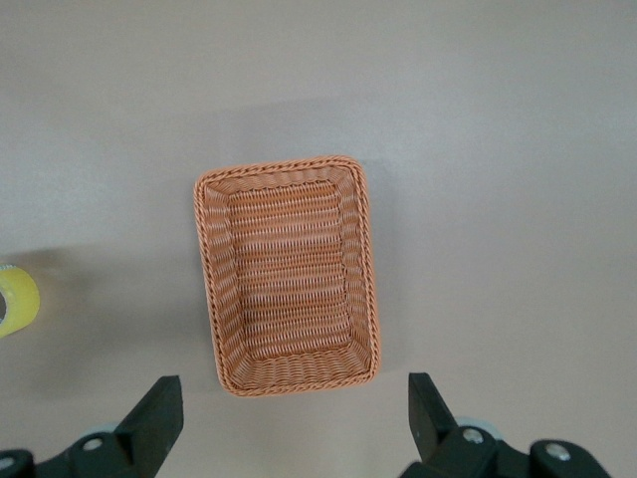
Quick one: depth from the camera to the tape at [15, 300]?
57.5 centimetres.
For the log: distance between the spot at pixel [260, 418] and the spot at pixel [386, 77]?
58.6 centimetres.
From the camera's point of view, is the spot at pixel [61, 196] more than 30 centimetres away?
Yes.
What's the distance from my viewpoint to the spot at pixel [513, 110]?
58.4 centimetres.
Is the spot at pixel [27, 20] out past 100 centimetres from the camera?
No.
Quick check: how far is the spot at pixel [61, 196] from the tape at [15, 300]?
16.9 centimetres.
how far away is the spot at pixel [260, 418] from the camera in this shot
64.6 centimetres.
